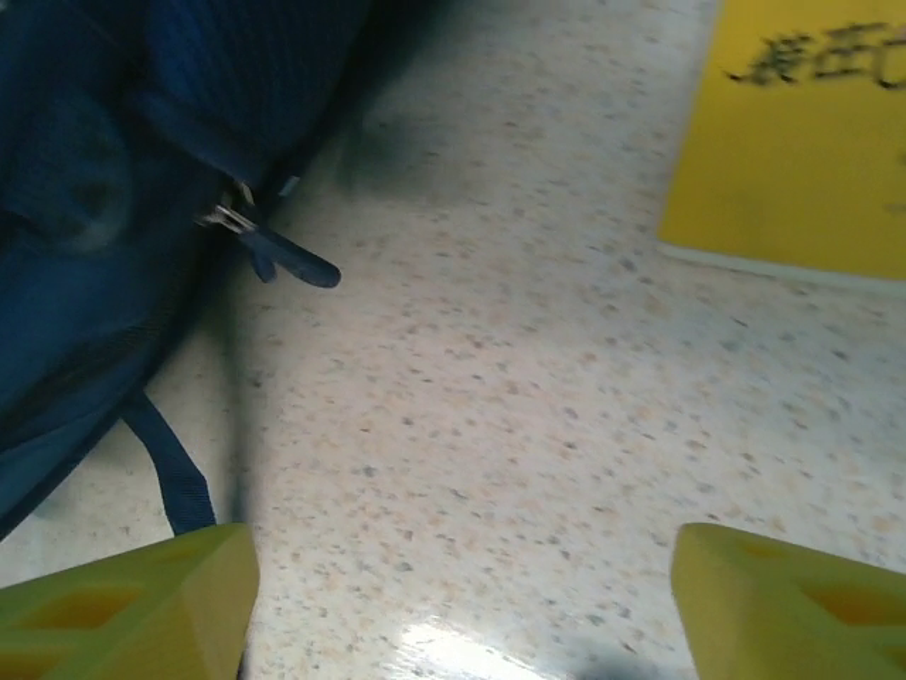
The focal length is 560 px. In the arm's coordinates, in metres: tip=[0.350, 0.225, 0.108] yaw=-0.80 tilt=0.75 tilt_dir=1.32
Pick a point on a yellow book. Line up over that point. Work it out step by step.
Yellow book: pixel (807, 128)
Where the gripper would land: (594, 496)
Gap right in the picture: about 0.066 m
Gap up in the picture: about 0.100 m
Picture right, in the arm's axes = (cos(yaw), sin(yaw)) = (cos(-0.80), sin(-0.80)) = (0.697, -0.717)
Picture up, in the arm's axes = (-sin(yaw), cos(yaw)) = (0.717, 0.697)
Move = gap right * picture right + gap up * picture up = 0.066 * (0.697, -0.717) + 0.100 * (0.717, 0.697) = (0.118, 0.022) m
New position = tip + move = (0.350, 0.225) + (0.118, 0.022) = (0.468, 0.247) m
Distance to move = sqrt(0.118^2 + 0.022^2) = 0.120 m
Lined up already (within 0.02 m)? 0.120 >= 0.02, so no
